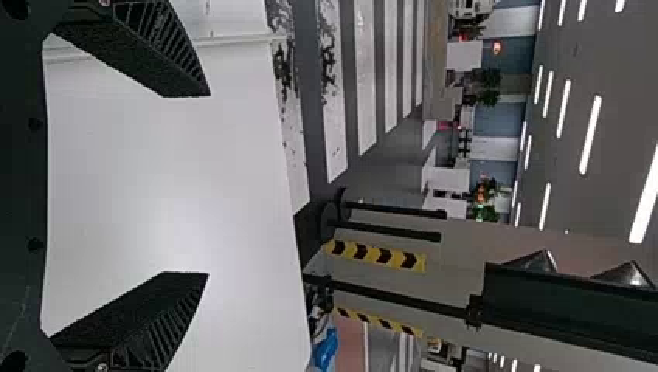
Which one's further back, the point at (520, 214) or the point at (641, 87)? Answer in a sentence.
Of the point at (520, 214) and the point at (641, 87), the more remote from the camera is the point at (520, 214).
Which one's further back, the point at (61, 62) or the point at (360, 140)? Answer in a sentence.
Of the point at (61, 62) and the point at (360, 140), the more remote from the camera is the point at (360, 140).
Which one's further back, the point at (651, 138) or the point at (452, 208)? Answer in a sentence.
Of the point at (651, 138) and the point at (452, 208), the more remote from the camera is the point at (452, 208).
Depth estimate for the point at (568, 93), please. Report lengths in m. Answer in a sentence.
Relative to the camera, the point at (568, 93) sits at a depth of 7.02 meters.
